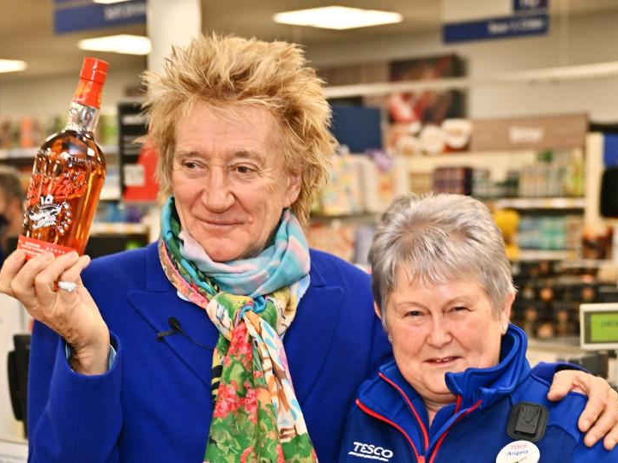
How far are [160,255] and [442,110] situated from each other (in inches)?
518

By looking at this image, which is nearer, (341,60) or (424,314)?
(424,314)

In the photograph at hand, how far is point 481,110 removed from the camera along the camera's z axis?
574 inches

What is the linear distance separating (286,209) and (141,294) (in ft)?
1.16

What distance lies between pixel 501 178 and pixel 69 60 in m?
9.74

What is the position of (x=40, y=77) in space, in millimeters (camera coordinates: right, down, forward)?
(-5557, -3193, 19656)

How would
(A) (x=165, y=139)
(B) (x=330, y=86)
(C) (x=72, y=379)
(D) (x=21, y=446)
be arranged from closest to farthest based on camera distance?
1. (C) (x=72, y=379)
2. (A) (x=165, y=139)
3. (D) (x=21, y=446)
4. (B) (x=330, y=86)

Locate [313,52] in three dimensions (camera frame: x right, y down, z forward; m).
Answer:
(0.08, -3.08, 16.30)

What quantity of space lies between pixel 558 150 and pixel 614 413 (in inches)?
366

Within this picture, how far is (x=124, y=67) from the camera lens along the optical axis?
17.9 meters

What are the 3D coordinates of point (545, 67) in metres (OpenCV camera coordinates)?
(3.49, -2.43, 13.92)

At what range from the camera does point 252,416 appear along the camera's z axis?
178cm

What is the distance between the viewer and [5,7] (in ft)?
41.2

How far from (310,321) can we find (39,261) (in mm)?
634

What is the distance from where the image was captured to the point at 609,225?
9483 mm

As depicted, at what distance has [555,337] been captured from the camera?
519 cm

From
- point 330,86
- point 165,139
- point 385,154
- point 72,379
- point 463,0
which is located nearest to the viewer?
point 72,379

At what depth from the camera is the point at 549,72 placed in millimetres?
9801

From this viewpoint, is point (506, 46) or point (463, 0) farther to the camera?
point (506, 46)

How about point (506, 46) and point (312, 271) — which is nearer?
point (312, 271)

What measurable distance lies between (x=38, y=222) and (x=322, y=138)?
2.12 ft

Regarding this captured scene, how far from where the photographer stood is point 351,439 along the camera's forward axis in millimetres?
1843

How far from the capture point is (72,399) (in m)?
1.61
